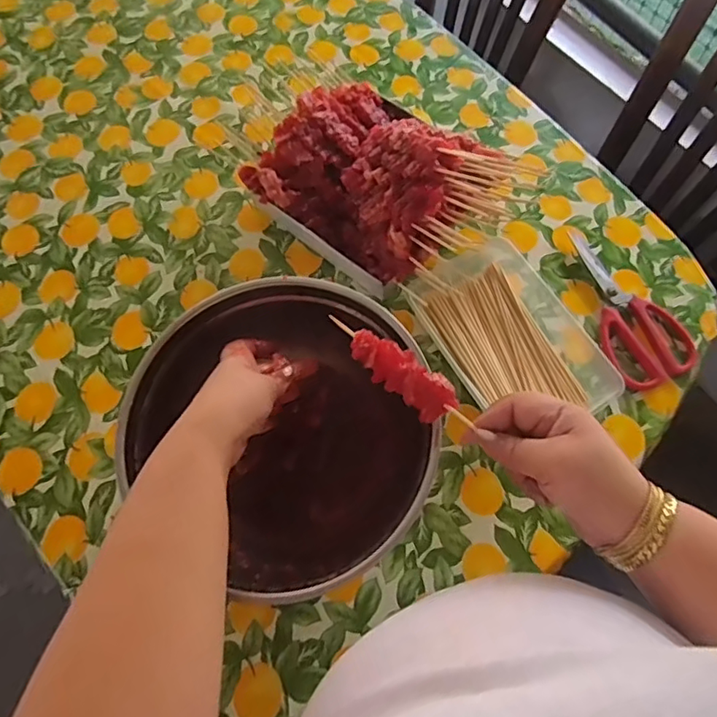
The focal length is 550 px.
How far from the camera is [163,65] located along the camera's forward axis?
0.813 m

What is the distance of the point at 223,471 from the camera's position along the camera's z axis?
1.396 ft

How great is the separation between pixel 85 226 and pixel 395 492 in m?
0.519

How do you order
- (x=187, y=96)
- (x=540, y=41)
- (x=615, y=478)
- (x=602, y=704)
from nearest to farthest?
1. (x=602, y=704)
2. (x=615, y=478)
3. (x=187, y=96)
4. (x=540, y=41)

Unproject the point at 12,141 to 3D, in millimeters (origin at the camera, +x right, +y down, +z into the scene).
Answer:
(-490, -311, 764)

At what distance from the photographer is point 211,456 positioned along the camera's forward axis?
1.362ft

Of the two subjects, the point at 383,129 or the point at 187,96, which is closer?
the point at 383,129

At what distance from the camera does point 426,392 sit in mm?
432

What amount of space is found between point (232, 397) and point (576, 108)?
108.6 cm

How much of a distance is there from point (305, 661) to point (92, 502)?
271 millimetres

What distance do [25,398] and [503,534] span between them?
0.550 m

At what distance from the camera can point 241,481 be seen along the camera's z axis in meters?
0.586

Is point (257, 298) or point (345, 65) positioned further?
point (345, 65)

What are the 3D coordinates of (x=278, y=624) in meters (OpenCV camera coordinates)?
(-0.076, 0.254, 0.580)

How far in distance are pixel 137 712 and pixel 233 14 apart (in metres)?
0.924

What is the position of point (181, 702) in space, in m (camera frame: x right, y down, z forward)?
(-0.096, 0.185, 0.334)

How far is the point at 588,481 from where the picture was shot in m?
0.362

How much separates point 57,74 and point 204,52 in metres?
0.221

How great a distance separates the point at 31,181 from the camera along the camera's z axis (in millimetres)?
743

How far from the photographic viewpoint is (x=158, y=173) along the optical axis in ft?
2.452

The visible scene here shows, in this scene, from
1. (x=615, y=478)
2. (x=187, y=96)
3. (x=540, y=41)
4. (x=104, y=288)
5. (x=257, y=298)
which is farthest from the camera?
(x=540, y=41)

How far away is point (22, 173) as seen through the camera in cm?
74.5

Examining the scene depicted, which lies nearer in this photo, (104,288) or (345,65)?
(104,288)
